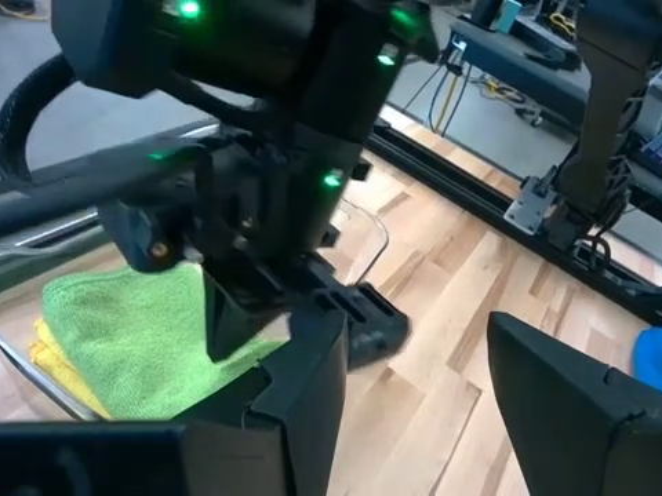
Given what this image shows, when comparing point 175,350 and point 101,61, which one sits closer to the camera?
point 101,61

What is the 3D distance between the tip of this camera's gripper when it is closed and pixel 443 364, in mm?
346

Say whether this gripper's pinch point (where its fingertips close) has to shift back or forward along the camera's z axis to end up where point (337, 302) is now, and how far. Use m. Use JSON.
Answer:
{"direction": "forward", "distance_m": 0.087}

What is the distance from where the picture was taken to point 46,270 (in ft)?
1.296

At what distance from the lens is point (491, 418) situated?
395 mm

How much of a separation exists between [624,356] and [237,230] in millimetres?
517

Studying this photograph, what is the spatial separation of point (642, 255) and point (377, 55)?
2.265 ft

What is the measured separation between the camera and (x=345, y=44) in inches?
6.87

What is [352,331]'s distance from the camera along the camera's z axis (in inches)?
7.00

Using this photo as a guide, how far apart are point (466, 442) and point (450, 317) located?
0.464 ft

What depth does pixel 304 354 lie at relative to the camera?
8.1cm

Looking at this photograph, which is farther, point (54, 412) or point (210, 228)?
point (54, 412)

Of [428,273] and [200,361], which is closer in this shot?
[200,361]

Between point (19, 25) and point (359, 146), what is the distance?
10.053 feet

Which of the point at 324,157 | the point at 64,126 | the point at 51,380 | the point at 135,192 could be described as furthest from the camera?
the point at 64,126

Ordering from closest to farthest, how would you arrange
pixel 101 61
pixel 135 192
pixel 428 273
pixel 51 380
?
1. pixel 101 61
2. pixel 135 192
3. pixel 51 380
4. pixel 428 273

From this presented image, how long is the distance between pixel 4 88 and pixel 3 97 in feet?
0.232

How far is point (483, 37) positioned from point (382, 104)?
83.6cm

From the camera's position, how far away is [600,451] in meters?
0.057

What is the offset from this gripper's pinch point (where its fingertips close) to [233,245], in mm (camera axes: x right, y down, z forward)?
(-62, -21, 85)

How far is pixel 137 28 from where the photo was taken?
0.444ft

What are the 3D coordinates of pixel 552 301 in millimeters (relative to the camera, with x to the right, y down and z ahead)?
(283, 68, 542)

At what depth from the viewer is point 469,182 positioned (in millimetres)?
676

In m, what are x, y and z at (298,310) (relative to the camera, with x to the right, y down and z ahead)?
(-0.014, 0.027, 0.197)

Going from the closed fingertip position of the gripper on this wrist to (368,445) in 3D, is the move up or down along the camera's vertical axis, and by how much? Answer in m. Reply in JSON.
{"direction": "down", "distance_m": 0.137}

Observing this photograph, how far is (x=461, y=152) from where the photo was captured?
775mm

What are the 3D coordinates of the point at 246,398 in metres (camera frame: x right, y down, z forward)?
(-0.012, 0.022, 0.065)
